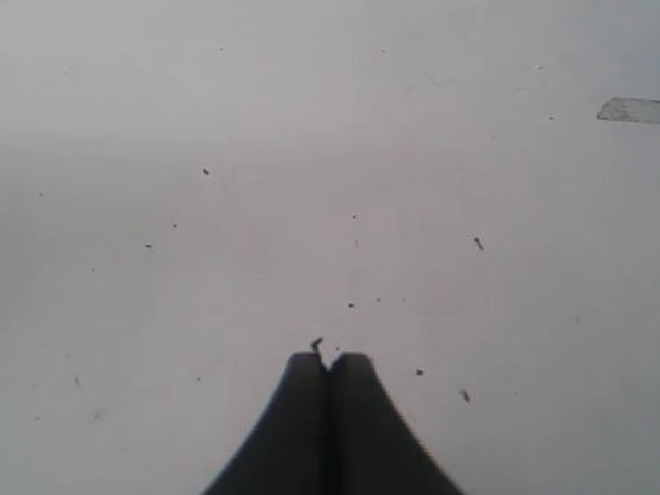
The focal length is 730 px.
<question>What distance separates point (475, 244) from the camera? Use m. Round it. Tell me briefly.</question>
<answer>Seen from the camera, point (475, 244) lies at a depth of 0.33 metres.</answer>
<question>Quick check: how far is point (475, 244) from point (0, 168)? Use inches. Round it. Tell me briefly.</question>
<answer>Going straight from point (475, 244) to point (0, 168) covers 9 inches.</answer>
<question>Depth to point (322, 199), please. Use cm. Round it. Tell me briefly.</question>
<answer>The camera is separated from point (322, 199) by 35 centimetres.</answer>
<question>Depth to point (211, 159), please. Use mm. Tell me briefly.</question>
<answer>Point (211, 159) sits 373 millimetres from the camera.</answer>
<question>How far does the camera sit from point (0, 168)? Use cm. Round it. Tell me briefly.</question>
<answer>In camera coordinates, point (0, 168) has a depth of 37 centimetres.</answer>
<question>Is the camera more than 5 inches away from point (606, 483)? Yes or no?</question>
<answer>Yes.</answer>
